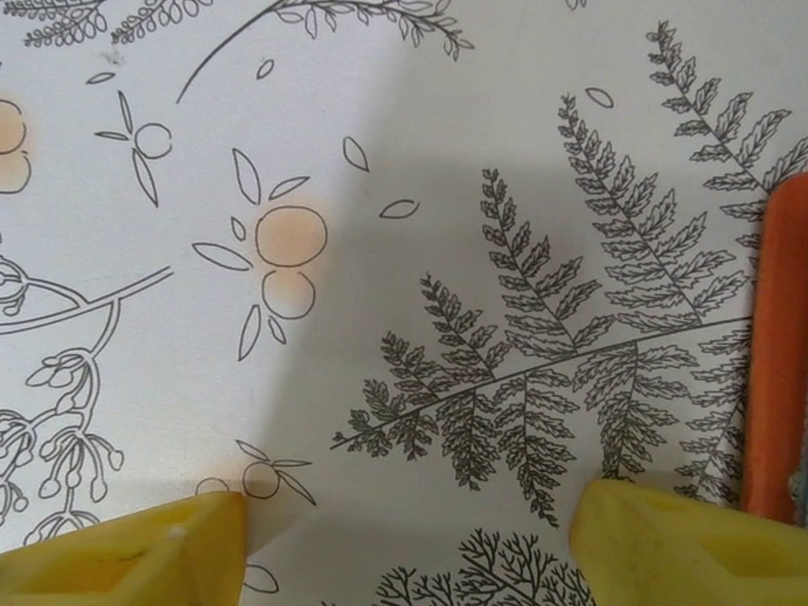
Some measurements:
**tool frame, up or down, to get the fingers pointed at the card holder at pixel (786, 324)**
up

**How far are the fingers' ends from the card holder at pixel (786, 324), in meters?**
0.068 m

